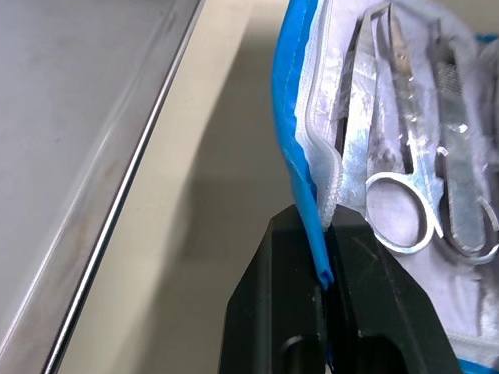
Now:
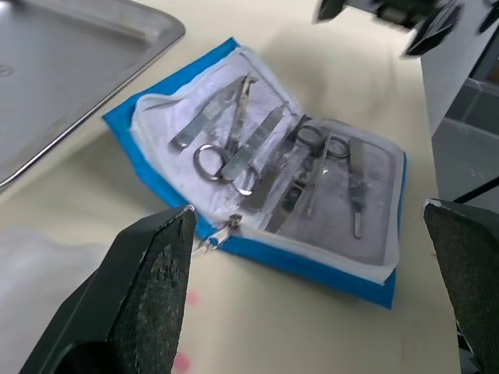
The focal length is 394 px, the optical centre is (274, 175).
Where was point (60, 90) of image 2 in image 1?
[64, 102]
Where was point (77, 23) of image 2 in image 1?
out of view
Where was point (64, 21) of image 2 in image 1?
out of view
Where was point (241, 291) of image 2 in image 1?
out of view
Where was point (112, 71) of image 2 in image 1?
[134, 40]
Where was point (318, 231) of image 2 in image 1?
out of view
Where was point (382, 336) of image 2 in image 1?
out of view
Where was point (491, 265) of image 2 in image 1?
on the gripper
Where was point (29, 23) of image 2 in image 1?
out of view
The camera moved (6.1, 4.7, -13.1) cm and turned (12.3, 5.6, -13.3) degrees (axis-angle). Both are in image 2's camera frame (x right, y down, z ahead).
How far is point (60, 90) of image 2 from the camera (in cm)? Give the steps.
In image 1: (64, 102)
Lens distortion: small
Corrected for the turn = (64, 102) rotated by (-12.3, -5.6, 13.3) degrees = (33, 133)
Parallax in y = 133 - 90 = 43 px
Pixels from centre = 133 - 175 = -42 px
Depth = (focal length * move down - pixels from centre * move ahead) / parallax = (394 * 4.7 - (-42) * (-13.1)) / 43 = (1851.8 - 550.2) / 43 = 1301.6 / 43 = 30.3 cm
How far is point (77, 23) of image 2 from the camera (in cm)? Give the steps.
In image 1: out of view, so can't triangulate
Depth by eye ~ 39.9 cm
